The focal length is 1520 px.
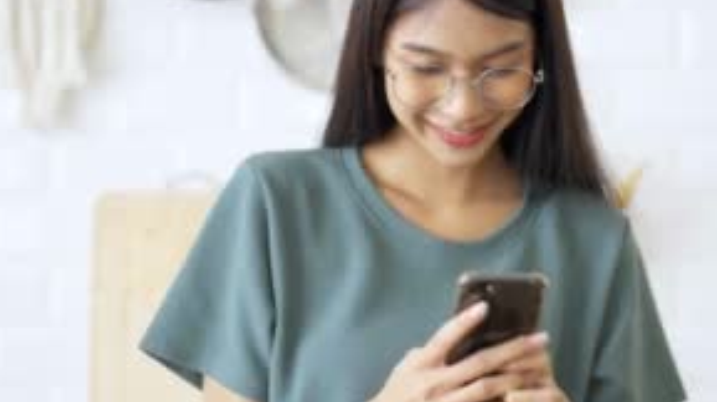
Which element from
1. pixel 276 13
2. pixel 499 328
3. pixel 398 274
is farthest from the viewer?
pixel 276 13

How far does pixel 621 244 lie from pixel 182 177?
772mm

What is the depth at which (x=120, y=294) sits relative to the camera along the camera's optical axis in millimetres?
1932

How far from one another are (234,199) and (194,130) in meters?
0.67

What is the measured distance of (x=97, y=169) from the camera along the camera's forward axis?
1965 mm

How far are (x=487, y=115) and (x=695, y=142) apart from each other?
2.61ft

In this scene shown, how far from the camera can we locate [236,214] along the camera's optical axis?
50.9 inches

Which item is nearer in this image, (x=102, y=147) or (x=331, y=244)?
(x=331, y=244)

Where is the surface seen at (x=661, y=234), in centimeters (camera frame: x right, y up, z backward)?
(39, -4, -193)

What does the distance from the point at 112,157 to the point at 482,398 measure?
98cm

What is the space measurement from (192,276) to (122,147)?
704 mm

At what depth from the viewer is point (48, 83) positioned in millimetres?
1930

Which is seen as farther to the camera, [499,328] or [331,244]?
[331,244]

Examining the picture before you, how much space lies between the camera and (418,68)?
1188 millimetres

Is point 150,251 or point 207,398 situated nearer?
point 207,398

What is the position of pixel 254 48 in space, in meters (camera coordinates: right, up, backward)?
(-0.13, 0.19, -1.95)

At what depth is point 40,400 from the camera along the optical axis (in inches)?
77.8

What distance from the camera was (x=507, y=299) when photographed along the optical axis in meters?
1.06

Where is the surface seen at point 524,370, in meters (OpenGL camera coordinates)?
(0.12, -0.12, -1.10)

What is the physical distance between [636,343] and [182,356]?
39 cm

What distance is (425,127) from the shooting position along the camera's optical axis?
1215 millimetres

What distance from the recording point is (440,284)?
127 centimetres

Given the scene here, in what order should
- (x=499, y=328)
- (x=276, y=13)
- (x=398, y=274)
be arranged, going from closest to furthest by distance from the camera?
(x=499, y=328) < (x=398, y=274) < (x=276, y=13)
